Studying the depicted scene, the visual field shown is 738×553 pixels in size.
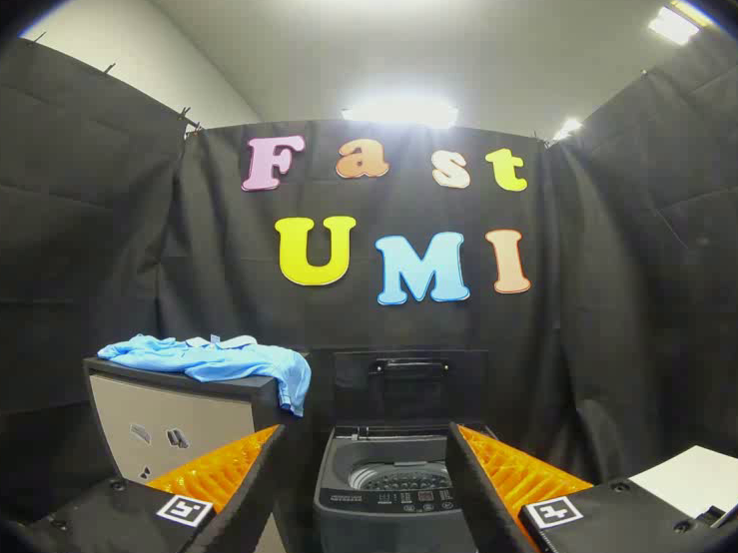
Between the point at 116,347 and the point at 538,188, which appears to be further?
the point at 538,188

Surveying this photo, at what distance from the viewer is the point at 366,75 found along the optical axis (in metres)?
2.262

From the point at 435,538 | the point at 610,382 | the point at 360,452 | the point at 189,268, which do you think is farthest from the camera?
the point at 189,268

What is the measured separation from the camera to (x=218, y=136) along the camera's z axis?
1.316 m

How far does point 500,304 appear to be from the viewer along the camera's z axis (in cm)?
119.5

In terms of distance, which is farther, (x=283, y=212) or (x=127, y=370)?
(x=283, y=212)

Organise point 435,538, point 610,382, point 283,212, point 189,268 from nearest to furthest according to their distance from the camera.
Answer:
point 435,538
point 610,382
point 189,268
point 283,212

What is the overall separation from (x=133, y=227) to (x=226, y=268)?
428 mm

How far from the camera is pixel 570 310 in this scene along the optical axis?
109.6 centimetres

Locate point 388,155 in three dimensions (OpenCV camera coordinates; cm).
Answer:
(8.7, -63.2, 138.6)

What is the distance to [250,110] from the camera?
249.7 centimetres

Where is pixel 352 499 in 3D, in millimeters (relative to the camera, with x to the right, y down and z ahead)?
(-33, 450, 449)

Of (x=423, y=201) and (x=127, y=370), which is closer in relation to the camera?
(x=127, y=370)

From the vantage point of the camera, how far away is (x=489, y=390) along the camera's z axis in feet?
3.690

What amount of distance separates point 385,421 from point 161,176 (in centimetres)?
135.8

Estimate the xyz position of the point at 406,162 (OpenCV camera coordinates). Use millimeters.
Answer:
(165, -588, 1371)

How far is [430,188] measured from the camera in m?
1.333

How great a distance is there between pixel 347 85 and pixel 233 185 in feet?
6.214

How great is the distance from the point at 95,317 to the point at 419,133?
5.246 feet

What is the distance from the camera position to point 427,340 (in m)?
1.176

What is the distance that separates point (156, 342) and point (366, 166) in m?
1.168

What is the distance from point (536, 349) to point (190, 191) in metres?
1.606

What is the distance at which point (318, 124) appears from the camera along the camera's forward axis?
1420 mm
